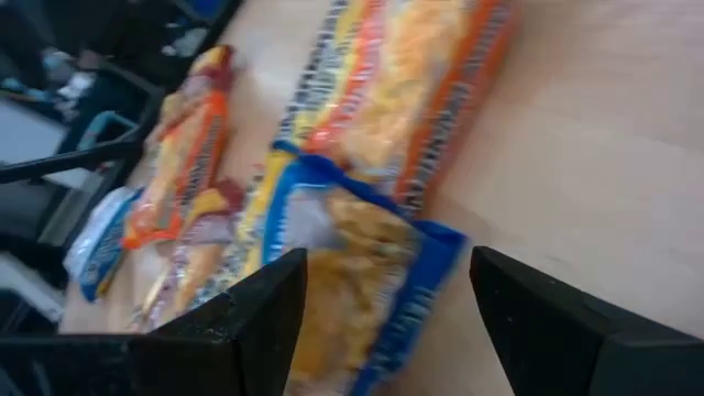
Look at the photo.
Q: Compute the left/right, up/down and forward/back components of the move to the yellow-blue Maruchan packet near (382,256), in the hand frame.
A: 2 millimetres to the left, 5 millimetres up, 6 millimetres back
